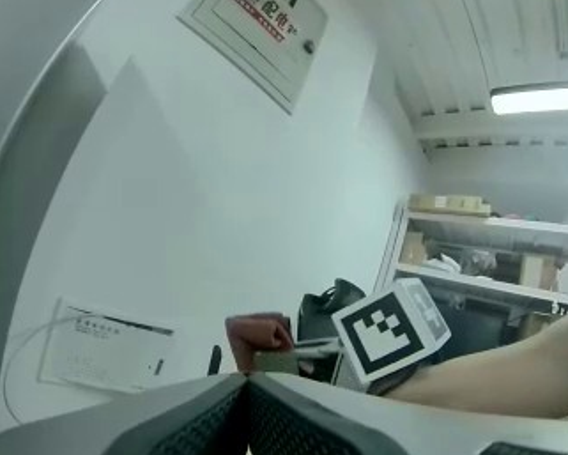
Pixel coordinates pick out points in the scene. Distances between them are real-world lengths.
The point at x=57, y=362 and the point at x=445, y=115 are 295.9 cm apart.
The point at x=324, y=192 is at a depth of 106.1 cm.
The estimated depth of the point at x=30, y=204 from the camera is 48.7 cm.
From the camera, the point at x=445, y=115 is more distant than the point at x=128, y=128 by 165.2 cm.
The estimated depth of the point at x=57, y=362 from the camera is 44.8 cm.
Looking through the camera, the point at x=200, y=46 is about 63.7 cm away.
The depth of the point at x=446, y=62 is 170.0 cm.
